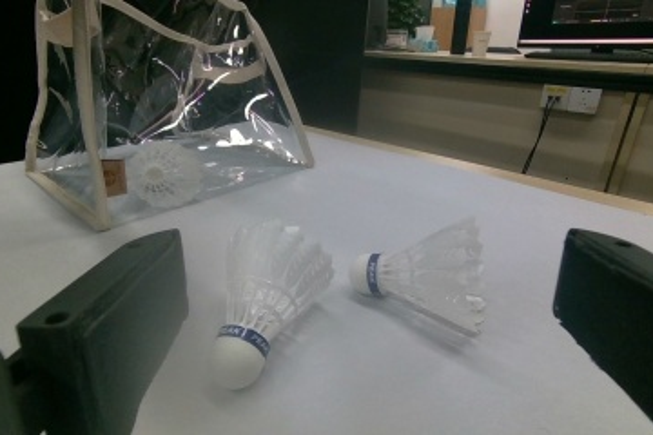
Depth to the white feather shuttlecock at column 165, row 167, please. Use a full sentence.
From the viewpoint of this photo, the white feather shuttlecock at column 165, row 167 is 14.2 inches away.

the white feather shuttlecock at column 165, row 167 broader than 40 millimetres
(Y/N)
Y.

